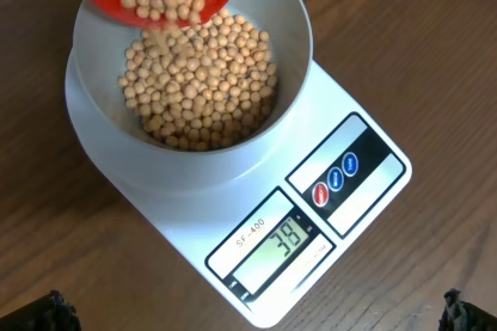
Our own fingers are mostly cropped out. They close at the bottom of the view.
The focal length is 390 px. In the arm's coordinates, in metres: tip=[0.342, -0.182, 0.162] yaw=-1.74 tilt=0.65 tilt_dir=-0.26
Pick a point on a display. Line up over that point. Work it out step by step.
Display: pixel (288, 237)
Going straight down, the gripper lands at: (242, 284)
Error right in the picture ~ 0.029 m
Error up in the picture ~ 0.029 m
Picture right, in the arm's axes = (cos(yaw), sin(yaw)) = (cos(-1.74), sin(-1.74)) = (-0.168, -0.986)
Picture up, in the arm's axes = (-sin(yaw), cos(yaw)) = (0.986, -0.168)
Move = error right * picture right + error up * picture up = 0.029 * (-0.168, -0.986) + 0.029 * (0.986, -0.168) = (0.024, -0.033) m
Goal = tip + move = (0.342, -0.182) + (0.024, -0.033) = (0.366, -0.215) m
Distance to move = sqrt(0.024**2 + (-0.033)**2) = 0.041 m
Already lined up (within 0.02 m)? 0.041 >= 0.02, so no
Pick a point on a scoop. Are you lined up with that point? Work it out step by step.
Scoop: pixel (112, 6)
Going straight down, the gripper lands at: (242, 284)
Error right in the picture ~ -0.063 m
Error up in the picture ~ 0.127 m
Picture right, in the arm's axes = (cos(yaw), sin(yaw)) = (cos(-1.74), sin(-1.74)) = (-0.168, -0.986)
Picture up, in the arm's axes = (-sin(yaw), cos(yaw)) = (0.986, -0.168)
Move = error right * picture right + error up * picture up = -0.063 * (-0.168, -0.986) + 0.127 * (0.986, -0.168) = (0.136, 0.041) m
Goal = tip + move = (0.342, -0.182) + (0.136, 0.041) = (0.478, -0.141) m
Distance to move = sqrt(0.136**2 + 0.041**2) = 0.142 m
Lined up (within 0.02 m)? 0.142 >= 0.02, so no
